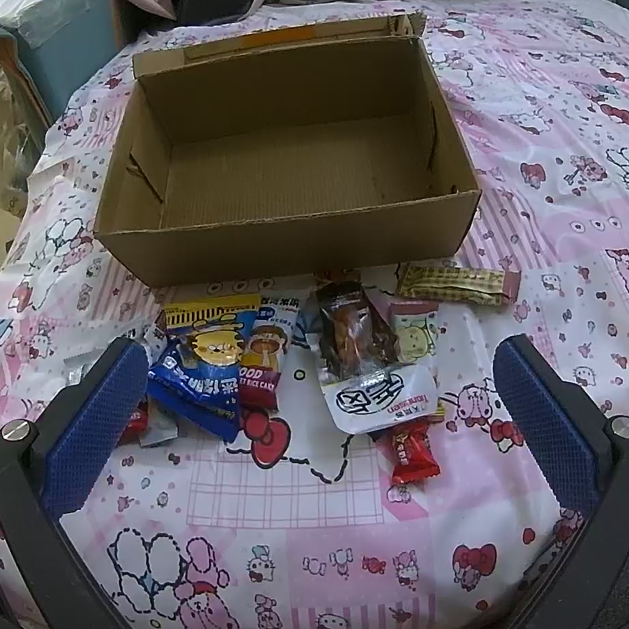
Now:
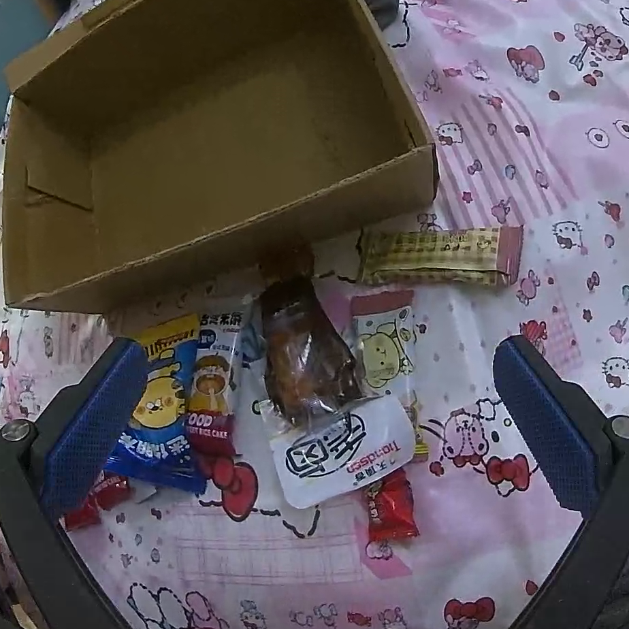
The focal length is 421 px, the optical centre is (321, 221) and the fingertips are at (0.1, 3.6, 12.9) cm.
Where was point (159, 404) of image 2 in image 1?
[221, 348]
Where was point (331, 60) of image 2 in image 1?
[394, 142]
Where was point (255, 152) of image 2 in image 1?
[323, 192]
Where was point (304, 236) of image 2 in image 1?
[354, 256]
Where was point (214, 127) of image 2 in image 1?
[290, 166]
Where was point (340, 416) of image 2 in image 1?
[383, 374]
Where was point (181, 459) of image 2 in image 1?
[228, 400]
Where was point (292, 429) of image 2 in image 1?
[341, 381]
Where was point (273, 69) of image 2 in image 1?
[346, 138]
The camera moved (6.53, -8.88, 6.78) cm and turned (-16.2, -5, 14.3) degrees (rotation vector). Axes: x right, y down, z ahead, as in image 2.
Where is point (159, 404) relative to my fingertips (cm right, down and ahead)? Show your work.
Same point in image 1: (221, 348)
Lens distortion: too large to triangulate
Estimated depth: about 21.6 cm
Right of the camera: about -9.4 cm
Down from the camera: about 10.7 cm
From the fingertips = (right, down, depth) - fingertips = (-9.4, 10.7, 21.6) - (0.1, 3.6, 12.9) = (-9.5, 7.1, 8.7) cm
Between the fingers? no
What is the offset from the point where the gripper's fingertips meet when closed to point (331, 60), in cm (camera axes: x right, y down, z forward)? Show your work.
Same point in image 1: (394, 142)
Lens distortion: too large to triangulate
Estimated depth: about 30.6 cm
Right of the camera: about 0.7 cm
Down from the camera: about -12.3 cm
From the fingertips = (right, down, depth) - fingertips = (0.7, -12.3, 30.6) - (0.1, 3.6, 12.9) = (0.6, -15.9, 17.7) cm
Between the fingers? no
